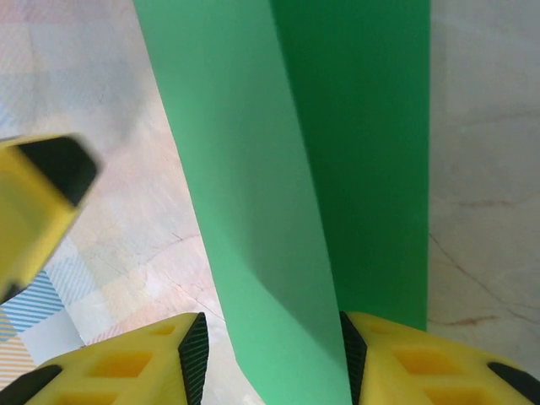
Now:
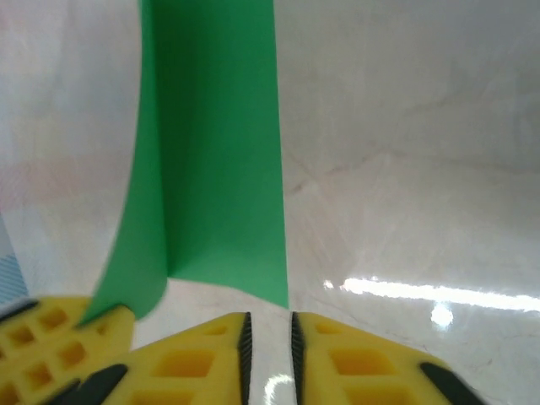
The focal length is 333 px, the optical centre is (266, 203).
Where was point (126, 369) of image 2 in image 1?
on the gripper
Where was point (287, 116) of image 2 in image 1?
[453, 187]
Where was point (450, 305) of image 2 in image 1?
out of view
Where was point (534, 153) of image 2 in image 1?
out of view
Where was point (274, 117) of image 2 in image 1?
[417, 185]
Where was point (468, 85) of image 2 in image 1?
out of view
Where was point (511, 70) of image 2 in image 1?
out of view
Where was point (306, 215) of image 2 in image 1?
hidden
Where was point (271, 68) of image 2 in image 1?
[415, 82]
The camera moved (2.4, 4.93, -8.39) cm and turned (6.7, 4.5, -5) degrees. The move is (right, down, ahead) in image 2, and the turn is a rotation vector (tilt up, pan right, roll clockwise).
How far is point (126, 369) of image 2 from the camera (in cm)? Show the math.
Same point in image 1: it moves with the camera, so can't triangulate
Depth: about 6.2 cm
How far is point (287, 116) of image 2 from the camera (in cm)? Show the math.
Same point in image 1: (453, 187)
Lens distortion: small
With the camera's turn undone = (453, 187) rotated by (-6.7, -4.5, 5) degrees = (420, 241)
Parallax in x = 420 - 287 = 133 px
Pixels from centre = 420 - 266 = 154 px
Depth = (focal length * move right - pixels from centre * move ahead) / parallax = (333 * 2.4 - 154 * (-8.39)) / 133 = (799.2 - (-1292.06)) / 133 = 2091.26 / 133 = 15.7 cm
